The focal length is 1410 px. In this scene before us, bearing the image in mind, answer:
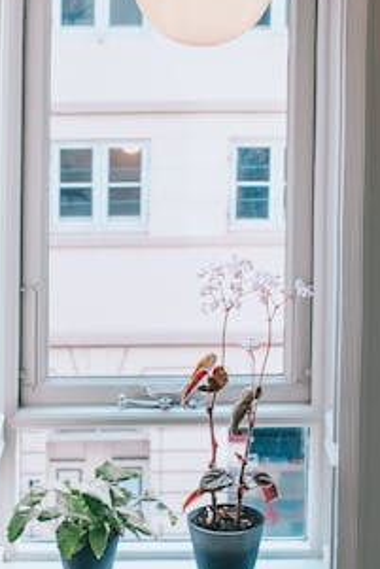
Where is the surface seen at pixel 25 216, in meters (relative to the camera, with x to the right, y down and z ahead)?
(-0.40, -0.16, 3.42)

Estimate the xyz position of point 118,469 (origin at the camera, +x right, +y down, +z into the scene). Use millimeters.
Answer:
(-171, 441, 3349)

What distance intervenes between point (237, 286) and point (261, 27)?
2.04 feet

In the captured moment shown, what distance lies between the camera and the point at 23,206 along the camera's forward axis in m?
3.42

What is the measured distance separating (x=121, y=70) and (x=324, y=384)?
89 centimetres

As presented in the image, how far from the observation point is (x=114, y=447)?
11.4 feet

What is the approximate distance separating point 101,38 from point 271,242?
2.08ft

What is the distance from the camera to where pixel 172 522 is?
11.2 ft

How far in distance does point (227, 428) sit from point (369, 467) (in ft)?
1.45

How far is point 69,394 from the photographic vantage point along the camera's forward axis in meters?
3.43

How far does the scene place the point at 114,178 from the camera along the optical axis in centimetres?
343

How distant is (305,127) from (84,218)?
0.57 meters

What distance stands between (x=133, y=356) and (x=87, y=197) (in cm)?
40

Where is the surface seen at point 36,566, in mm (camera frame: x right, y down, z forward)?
(-377, 692, 3433)

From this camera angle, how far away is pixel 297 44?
3417 millimetres

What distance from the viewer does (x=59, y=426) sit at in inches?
134

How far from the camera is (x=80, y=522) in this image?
3199 millimetres

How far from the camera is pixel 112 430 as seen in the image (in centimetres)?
348
